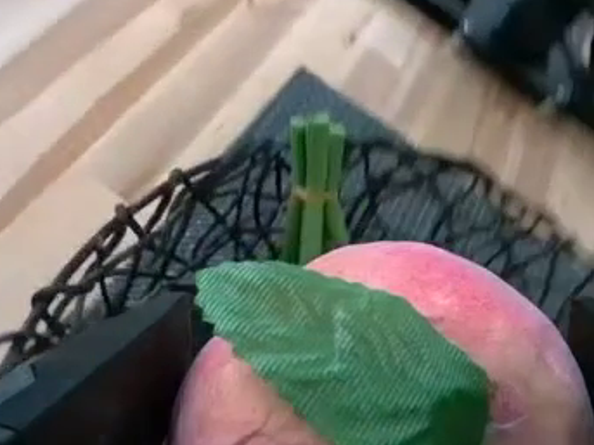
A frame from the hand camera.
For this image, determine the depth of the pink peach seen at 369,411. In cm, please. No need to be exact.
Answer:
Approximately 7 centimetres.
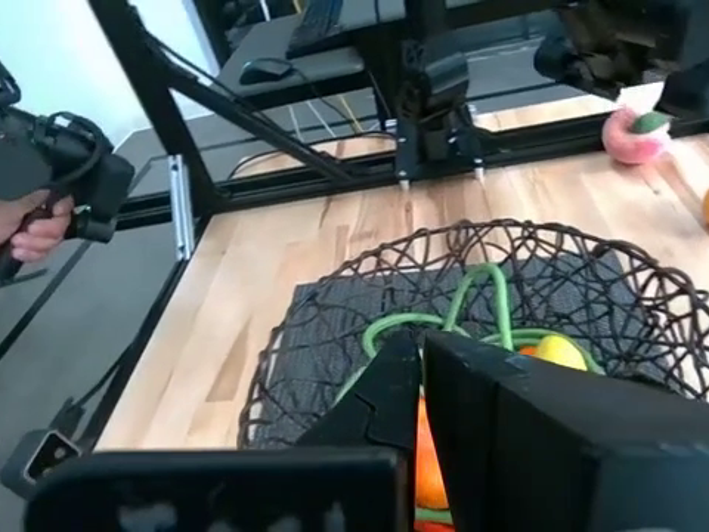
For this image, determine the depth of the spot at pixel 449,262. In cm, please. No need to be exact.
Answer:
Approximately 42 centimetres.
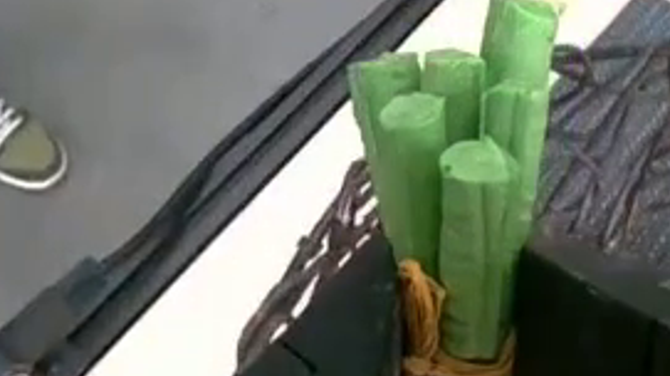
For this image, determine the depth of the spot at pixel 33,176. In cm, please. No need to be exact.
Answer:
Approximately 119 centimetres.
